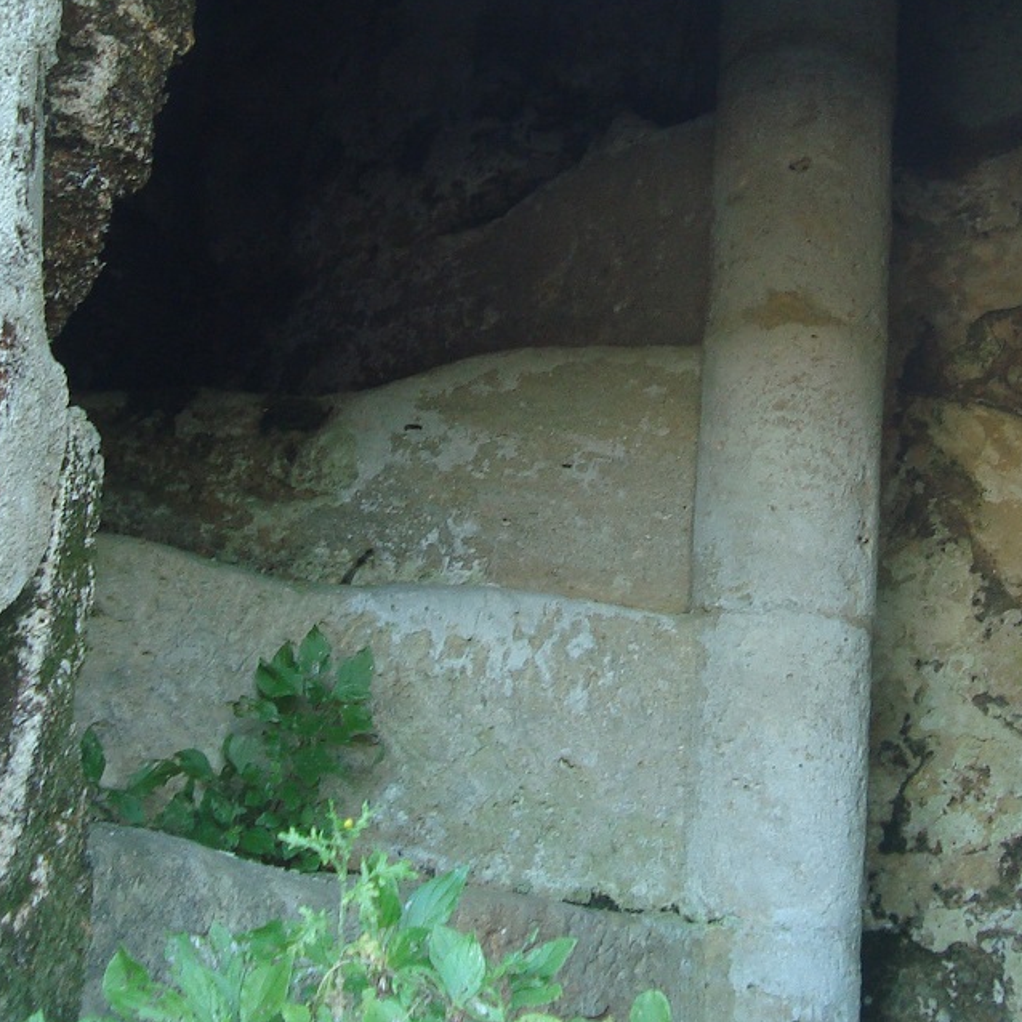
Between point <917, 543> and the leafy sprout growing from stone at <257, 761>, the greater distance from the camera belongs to point <917, 543>.
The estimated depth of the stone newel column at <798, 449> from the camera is 2.6 m.
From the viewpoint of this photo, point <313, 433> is 2.7 m away.
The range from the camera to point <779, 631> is 2.5 m.
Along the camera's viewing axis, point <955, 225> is 2.9 m out.
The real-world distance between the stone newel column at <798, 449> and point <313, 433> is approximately 0.5 m.
